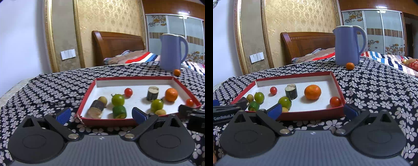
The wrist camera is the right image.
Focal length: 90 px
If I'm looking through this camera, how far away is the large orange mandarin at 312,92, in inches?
Around 9.5 in.
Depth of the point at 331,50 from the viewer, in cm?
167.5 cm, roughly.
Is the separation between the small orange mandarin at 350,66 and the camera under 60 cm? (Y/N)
Y.
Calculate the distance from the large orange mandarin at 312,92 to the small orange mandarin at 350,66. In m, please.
0.283 m or so.
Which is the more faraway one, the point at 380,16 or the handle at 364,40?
The point at 380,16, I'd say.
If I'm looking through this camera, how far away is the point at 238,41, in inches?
The camera is 28.1 in from the point at 238,41.
